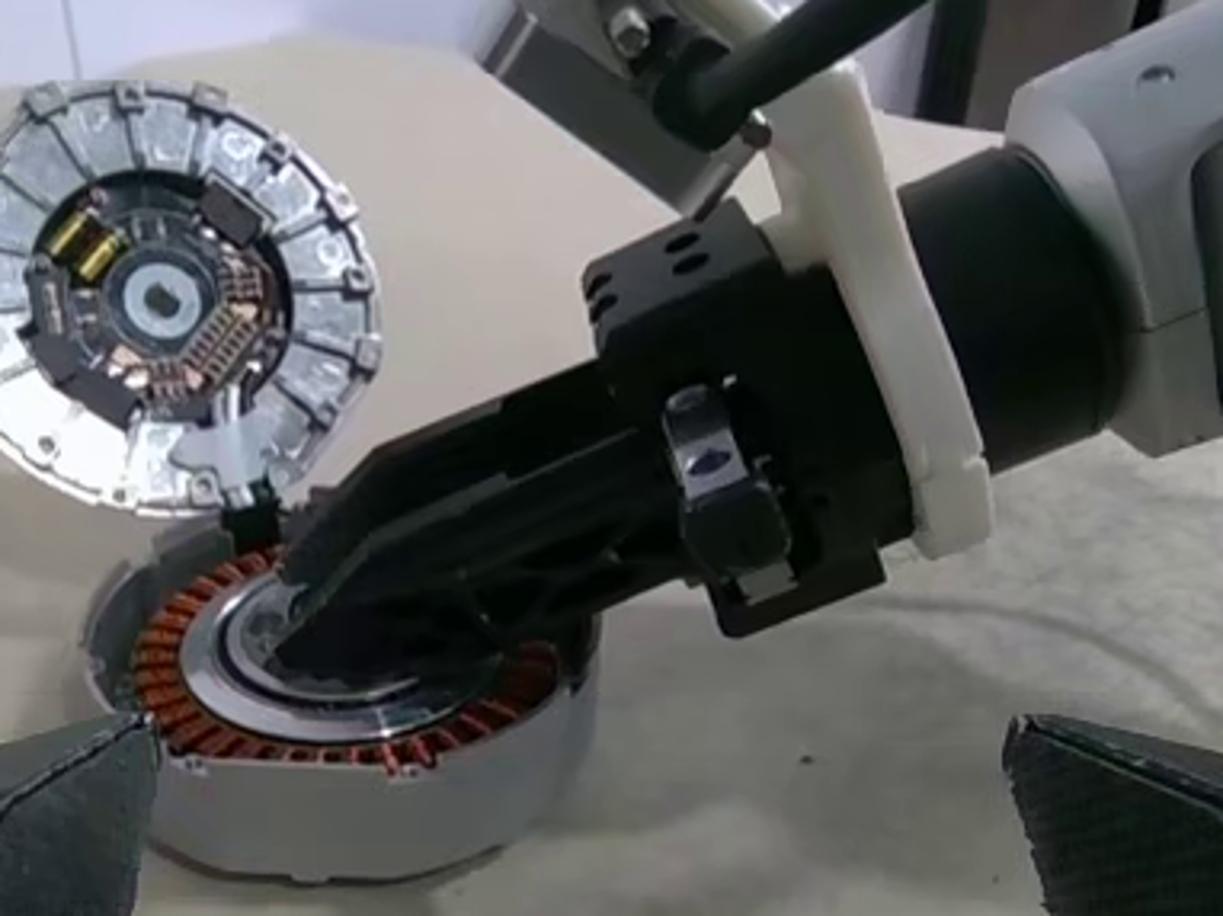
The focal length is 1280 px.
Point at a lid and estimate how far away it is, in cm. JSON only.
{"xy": [148, 273], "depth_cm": 25.2}
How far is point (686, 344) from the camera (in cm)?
17.2
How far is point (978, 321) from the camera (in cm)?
17.4
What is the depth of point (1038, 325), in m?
0.173
